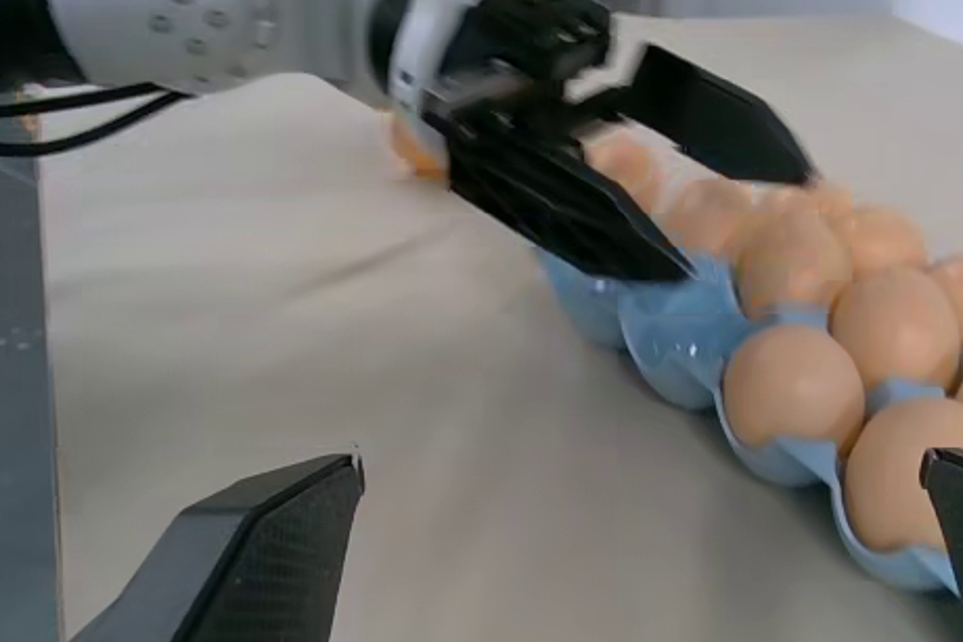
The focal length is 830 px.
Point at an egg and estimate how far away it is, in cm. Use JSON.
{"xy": [890, 509], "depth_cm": 22.4}
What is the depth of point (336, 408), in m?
0.28
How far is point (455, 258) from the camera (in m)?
0.37
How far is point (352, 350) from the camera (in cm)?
30.7
